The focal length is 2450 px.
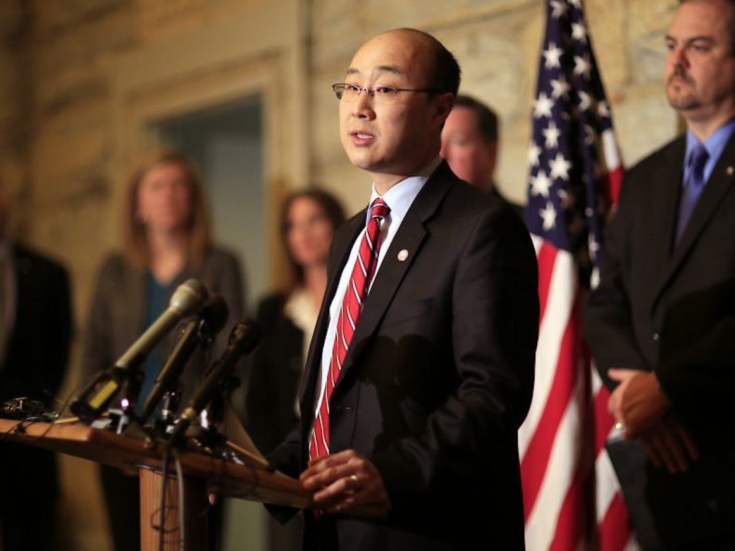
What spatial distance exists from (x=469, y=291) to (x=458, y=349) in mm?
106

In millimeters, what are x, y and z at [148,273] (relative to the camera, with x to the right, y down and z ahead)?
(-819, -9, 9145)

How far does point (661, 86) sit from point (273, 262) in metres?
3.86

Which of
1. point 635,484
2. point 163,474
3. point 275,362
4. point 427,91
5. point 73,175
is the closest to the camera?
point 163,474

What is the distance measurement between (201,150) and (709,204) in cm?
794

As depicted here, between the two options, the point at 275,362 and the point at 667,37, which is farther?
the point at 275,362

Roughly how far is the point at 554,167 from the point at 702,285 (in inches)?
58.8

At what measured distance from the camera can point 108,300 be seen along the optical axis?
9.18m

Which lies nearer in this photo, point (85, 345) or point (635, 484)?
point (635, 484)

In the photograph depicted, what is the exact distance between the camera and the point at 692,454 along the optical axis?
575 cm

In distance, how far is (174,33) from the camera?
510 inches

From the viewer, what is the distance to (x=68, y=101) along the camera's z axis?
14540mm

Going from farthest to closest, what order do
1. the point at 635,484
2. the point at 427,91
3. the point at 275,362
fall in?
the point at 275,362, the point at 635,484, the point at 427,91

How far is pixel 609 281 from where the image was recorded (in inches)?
254

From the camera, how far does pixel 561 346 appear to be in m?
7.03

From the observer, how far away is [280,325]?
8835 mm

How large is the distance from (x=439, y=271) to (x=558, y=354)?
262 cm

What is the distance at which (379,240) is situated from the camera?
4742 mm

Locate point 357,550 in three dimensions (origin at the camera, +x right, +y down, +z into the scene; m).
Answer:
(-0.02, 0.50, 4.40)

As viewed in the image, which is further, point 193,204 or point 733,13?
point 193,204

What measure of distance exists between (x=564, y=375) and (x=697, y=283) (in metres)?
1.13

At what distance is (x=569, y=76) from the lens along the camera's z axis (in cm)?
746

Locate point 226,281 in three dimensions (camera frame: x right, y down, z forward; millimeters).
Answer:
(-509, 23, 8810)
